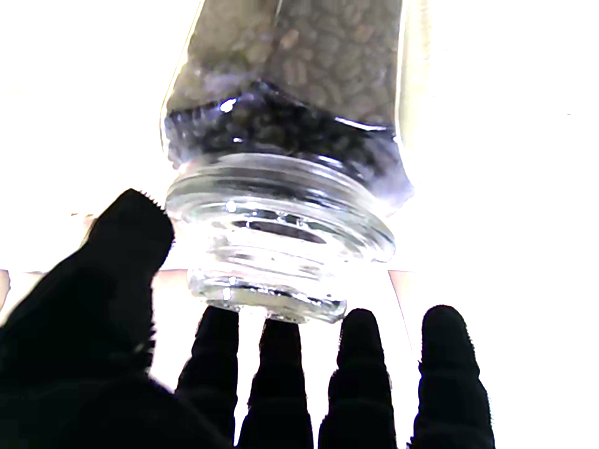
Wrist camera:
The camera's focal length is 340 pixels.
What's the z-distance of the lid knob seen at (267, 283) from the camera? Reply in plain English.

The photo places the lid knob seen at (267, 283) at a depth of 11.4 centimetres.

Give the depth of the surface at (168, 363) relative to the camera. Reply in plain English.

The distance between the camera and the surface at (168, 363) comes out to 47.4 centimetres.

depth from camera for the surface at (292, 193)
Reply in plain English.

By my estimate, the surface at (292, 193) is 10.2 centimetres from the camera.

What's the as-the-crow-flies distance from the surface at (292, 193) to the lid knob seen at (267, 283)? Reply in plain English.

Taking depth into account, the surface at (292, 193) and the lid knob seen at (267, 283) are 3.2 centimetres apart.

